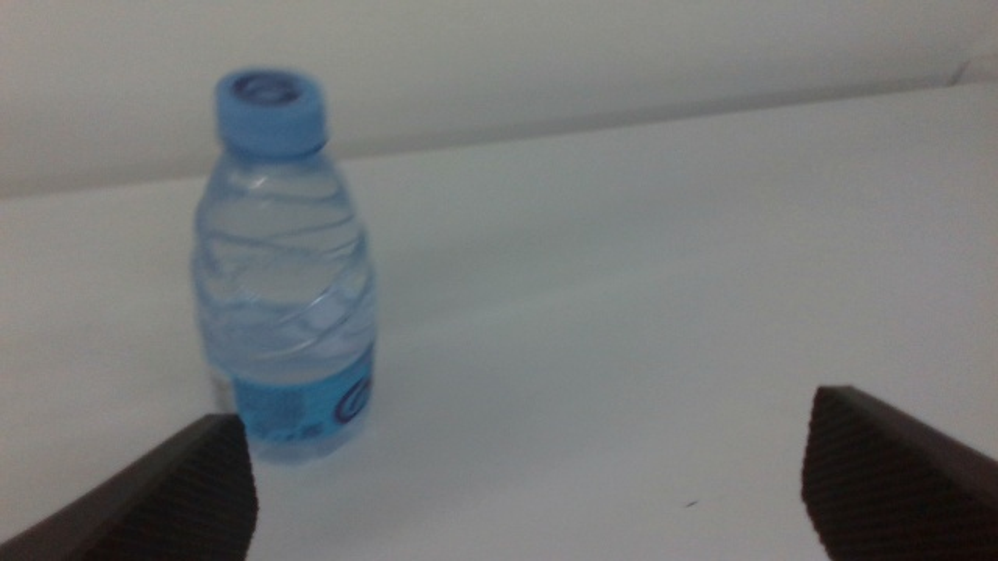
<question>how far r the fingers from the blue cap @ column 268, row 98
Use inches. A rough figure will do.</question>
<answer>approx. 6 in</answer>
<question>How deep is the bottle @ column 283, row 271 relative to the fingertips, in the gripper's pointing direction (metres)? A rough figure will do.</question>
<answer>approx. 0.12 m</answer>
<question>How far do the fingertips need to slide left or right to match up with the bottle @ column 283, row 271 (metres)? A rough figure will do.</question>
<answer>0.08 m left</answer>
